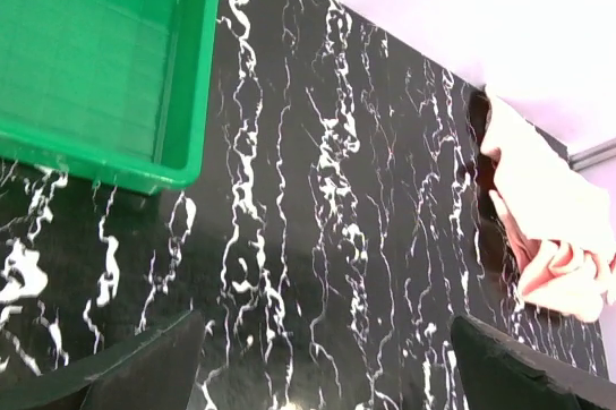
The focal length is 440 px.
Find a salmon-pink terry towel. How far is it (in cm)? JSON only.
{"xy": [553, 213], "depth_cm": 66.5}
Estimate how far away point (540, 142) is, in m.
0.730
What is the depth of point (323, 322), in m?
0.435
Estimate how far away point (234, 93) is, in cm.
43.7
